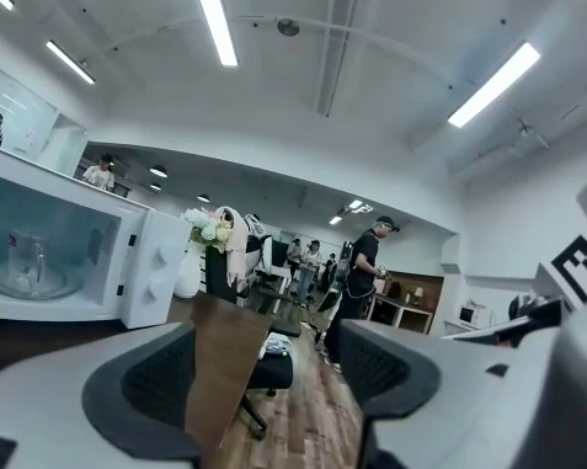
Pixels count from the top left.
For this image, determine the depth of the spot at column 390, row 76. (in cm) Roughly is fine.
The camera is 191 centimeters from the spot at column 390, row 76.
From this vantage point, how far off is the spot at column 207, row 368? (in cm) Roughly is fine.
29 centimeters, roughly.
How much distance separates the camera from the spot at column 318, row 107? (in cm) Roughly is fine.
Roughly 277 centimeters.
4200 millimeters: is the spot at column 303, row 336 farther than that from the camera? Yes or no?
no
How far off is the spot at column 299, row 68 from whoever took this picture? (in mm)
About 2207 millimeters from the camera.
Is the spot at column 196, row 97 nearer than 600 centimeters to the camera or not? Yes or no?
yes
